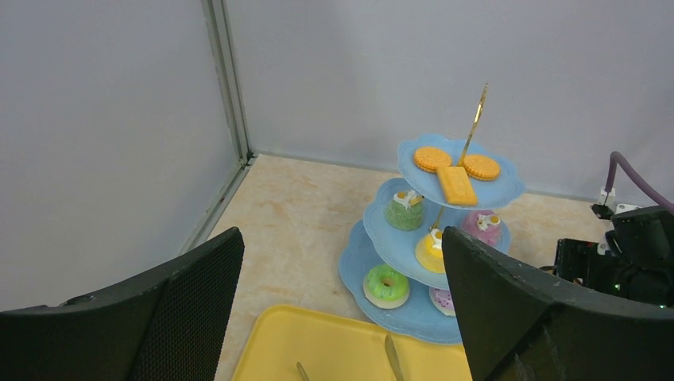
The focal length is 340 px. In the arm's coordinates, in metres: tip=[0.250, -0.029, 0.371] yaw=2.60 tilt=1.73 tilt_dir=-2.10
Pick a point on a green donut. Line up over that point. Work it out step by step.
Green donut: pixel (387, 282)
Going straight down, the gripper lands: below the image
Gap right in the image ≈ 0.080 m
Gap up in the image ≈ 0.197 m
Image right, in the arm's axes = (cos(yaw), sin(yaw)) = (cos(2.60), sin(2.60)) = (-0.857, 0.516)
Image up, in the arm's axes = (-sin(yaw), cos(yaw)) = (-0.516, -0.857)
Move = gap right × image right + gap up × image up = 0.080 × (-0.857, 0.516) + 0.197 × (-0.516, -0.857) = (-0.170, -0.128) m
Goal = tip + move = (0.250, -0.029) + (-0.170, -0.128) = (0.080, -0.157) m
Distance to move = √((-0.170)² + (-0.128)²) = 0.213 m
Lined up to begin with (within 0.02 m)? 0.213 ≥ 0.02, so no
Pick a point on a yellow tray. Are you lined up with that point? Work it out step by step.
Yellow tray: pixel (333, 343)
Going straight down, the gripper lands: below the image
Gap right in the image ≈ 0.002 m
Gap up in the image ≈ 0.117 m
Image right, in the arm's axes = (cos(yaw), sin(yaw)) = (cos(2.60), sin(2.60)) = (-0.857, 0.516)
Image up, in the arm's axes = (-sin(yaw), cos(yaw)) = (-0.516, -0.857)
Move = gap right × image right + gap up × image up = 0.002 × (-0.857, 0.516) + 0.117 × (-0.516, -0.857) = (-0.062, -0.099) m
Goal = tip + move = (0.250, -0.029) + (-0.062, -0.099) = (0.188, -0.128) m
Distance to move = √((-0.062)² + (-0.099)²) = 0.117 m
Lined up (within 0.02 m)? 0.117 ≥ 0.02, so no
